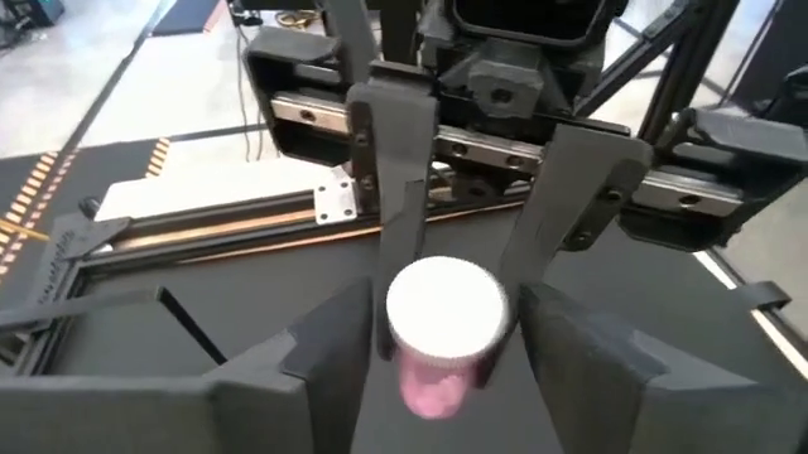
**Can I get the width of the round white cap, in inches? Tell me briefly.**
Approximately 1.1 inches.

